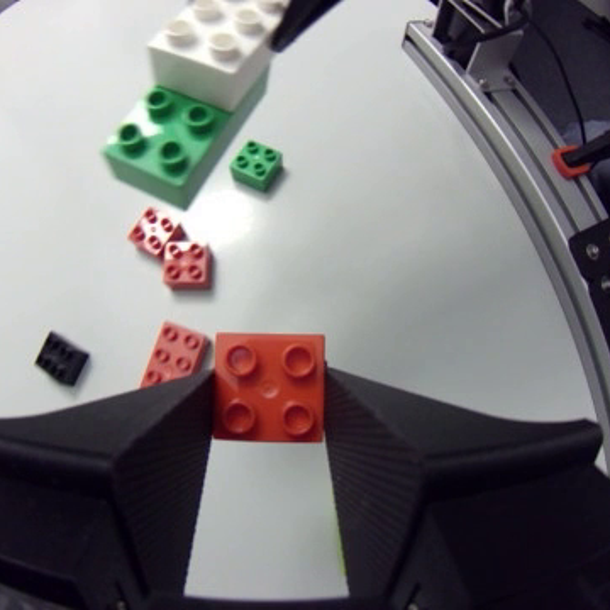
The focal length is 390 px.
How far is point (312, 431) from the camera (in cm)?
10.3
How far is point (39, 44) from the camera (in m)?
0.420
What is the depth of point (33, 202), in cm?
32.1
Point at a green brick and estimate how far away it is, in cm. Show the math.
Position in the image: (258, 161)
Endpoints: (236, 156), (276, 174)
Span in the image = √((276 - 236)² + (174 - 156)²) = 44 px
Physical span ≈ 3.5 cm
Depth = focal length · physical span / span in the image = 390 · 3.5 / 44 = 31.0 cm
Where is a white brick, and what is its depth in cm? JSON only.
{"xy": [209, 49], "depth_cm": 9.9}
